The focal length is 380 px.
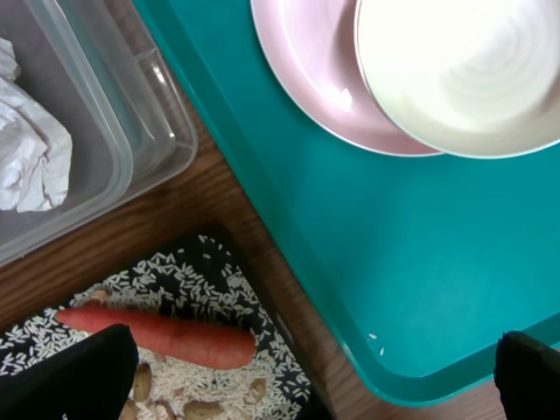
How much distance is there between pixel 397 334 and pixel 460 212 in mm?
100

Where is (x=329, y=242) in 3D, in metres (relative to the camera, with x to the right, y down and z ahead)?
(0.034, 0.022, 0.257)

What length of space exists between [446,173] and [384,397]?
166 millimetres

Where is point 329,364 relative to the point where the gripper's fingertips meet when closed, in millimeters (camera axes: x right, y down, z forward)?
(29, 84, 190)

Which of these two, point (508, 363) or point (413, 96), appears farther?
point (413, 96)

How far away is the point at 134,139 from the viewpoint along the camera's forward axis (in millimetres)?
241

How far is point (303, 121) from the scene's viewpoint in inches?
9.39

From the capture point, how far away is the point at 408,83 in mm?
222

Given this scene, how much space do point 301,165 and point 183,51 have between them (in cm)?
9.6

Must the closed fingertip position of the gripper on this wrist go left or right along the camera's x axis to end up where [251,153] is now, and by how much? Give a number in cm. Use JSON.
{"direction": "left", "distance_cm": 2.6}

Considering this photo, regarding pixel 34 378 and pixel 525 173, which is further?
pixel 525 173

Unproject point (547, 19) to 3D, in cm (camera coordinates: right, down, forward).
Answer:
(15.6, -11.2, 20.5)

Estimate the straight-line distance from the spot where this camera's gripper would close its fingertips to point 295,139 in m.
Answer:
0.167

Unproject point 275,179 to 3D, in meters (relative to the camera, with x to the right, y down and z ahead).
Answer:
(-0.002, -0.020, 0.249)

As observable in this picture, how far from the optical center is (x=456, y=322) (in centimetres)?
26.6

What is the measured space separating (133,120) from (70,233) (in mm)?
93

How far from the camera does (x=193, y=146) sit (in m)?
0.241

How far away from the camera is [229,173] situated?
0.829 feet

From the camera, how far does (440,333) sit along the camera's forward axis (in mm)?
269

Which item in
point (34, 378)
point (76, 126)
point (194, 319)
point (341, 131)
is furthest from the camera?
point (194, 319)

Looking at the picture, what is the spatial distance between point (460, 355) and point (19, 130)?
31.7cm

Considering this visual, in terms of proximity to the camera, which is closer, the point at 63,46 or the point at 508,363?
the point at 508,363

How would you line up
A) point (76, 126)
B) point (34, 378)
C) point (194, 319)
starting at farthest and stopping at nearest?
point (194, 319) > point (76, 126) > point (34, 378)

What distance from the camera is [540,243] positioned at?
0.809 ft

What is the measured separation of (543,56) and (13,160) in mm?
308

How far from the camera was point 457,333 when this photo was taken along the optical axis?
26.8cm

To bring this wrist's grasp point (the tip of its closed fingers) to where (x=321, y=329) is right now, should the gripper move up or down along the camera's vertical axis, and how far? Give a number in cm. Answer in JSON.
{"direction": "down", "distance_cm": 5.4}
